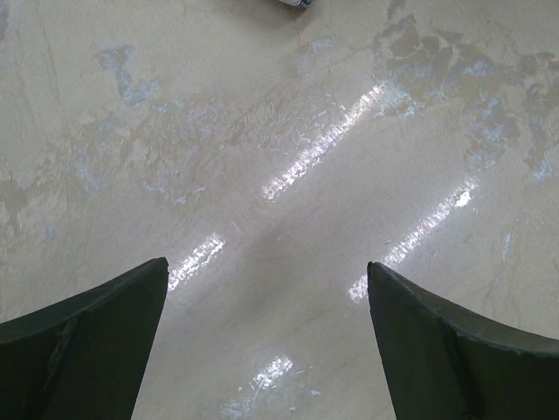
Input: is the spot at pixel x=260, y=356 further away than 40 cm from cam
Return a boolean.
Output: false
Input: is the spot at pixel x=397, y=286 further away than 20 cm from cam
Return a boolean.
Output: false
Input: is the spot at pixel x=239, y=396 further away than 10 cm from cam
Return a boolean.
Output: true
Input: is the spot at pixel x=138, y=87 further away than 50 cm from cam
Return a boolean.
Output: false
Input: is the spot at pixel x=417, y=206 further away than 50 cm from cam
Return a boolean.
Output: false
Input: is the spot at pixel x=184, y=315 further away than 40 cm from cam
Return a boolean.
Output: false
